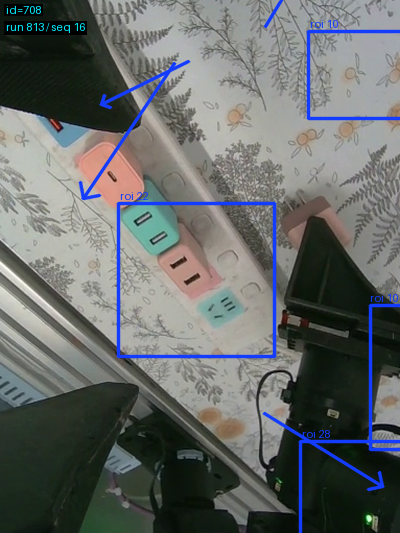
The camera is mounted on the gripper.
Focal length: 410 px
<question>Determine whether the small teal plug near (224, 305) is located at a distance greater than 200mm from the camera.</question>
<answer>yep</answer>
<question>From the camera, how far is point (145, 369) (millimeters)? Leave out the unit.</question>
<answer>447</answer>
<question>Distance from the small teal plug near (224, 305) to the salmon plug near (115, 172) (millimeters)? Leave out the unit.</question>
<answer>174</answer>
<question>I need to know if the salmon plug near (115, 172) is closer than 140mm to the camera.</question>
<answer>nope</answer>
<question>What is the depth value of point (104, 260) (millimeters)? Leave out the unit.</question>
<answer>367</answer>
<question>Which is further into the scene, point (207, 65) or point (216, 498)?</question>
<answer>point (216, 498)</answer>
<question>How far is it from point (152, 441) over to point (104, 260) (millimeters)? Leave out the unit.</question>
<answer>256</answer>
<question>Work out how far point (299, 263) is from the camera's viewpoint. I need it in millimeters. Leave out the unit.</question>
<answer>319</answer>
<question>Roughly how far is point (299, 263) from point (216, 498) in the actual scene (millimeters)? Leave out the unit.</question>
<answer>452</answer>
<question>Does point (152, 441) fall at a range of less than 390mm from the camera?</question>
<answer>nope</answer>
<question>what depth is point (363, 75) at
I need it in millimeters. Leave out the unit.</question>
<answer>314</answer>
